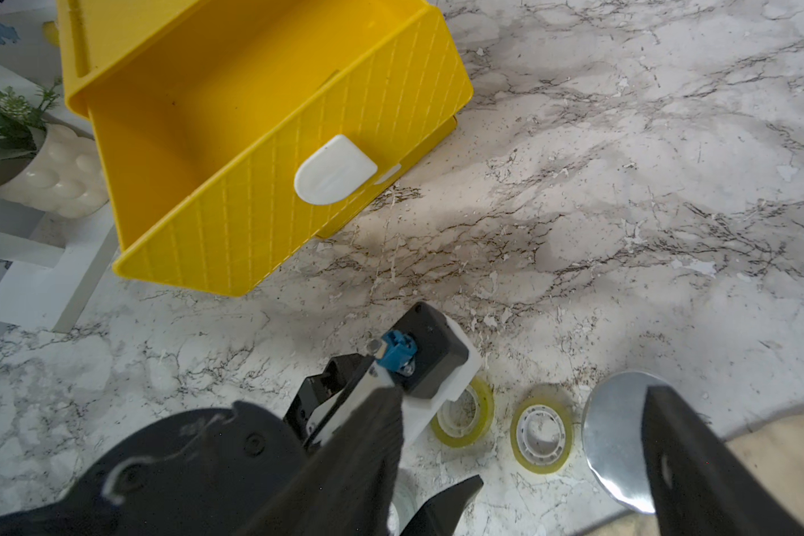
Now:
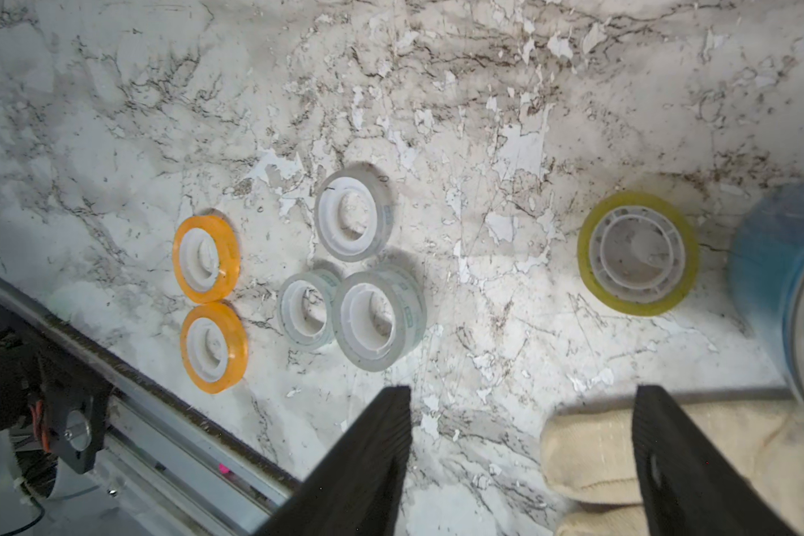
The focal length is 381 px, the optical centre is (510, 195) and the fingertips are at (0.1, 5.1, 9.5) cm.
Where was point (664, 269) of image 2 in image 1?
[558, 442]
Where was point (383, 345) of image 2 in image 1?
out of view
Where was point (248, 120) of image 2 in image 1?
[286, 388]
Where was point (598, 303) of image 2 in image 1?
[528, 473]
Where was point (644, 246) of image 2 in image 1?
[548, 431]
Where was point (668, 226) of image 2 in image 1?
[555, 415]
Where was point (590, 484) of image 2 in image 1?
out of view
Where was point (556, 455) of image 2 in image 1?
out of view
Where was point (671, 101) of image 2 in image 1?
[548, 344]
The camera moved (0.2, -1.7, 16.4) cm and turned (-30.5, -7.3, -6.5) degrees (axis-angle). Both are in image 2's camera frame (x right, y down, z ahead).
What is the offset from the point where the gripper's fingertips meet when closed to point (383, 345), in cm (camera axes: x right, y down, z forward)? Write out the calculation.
Match in image 1: out of view, so can't triangulate
Estimated depth ≈ 19.9 cm
Right of the camera ≈ -6.7 cm
Down from the camera ≈ 7.3 cm
Offset = (right, down, depth) - fingertips = (-6.7, 7.3, 19.9) - (0.1, 5.1, 9.5) = (-6.8, 2.2, 10.4) cm
Between the fingers? no
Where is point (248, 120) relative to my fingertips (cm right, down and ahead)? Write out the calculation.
Match in image 1: (286, 388)
Lens distortion: small
With the camera's turn undone = (286, 388) rotated by (30.5, 7.3, 6.5) degrees = (358, 147)
Disparity in x = 358 - 248 = 110 px
Pixels from centre = 358 - 510 = -152 px
Depth = (focal length · move right - pixels from centre · move ahead) / disparity = (381 · 0.2 - (-152) · 16.4) / 110 = (76.2 - (-2492.8)) / 110 = 2569 / 110 = 23.4 cm
Right of the camera ≈ -16.2 cm
Down from the camera ≈ -4.3 cm
Offset = (right, down, depth) - fingertips = (-16.2, -4.3, 23.4) - (0.1, 5.1, 9.5) = (-16.3, -9.4, 13.9) cm
Between the fingers? no
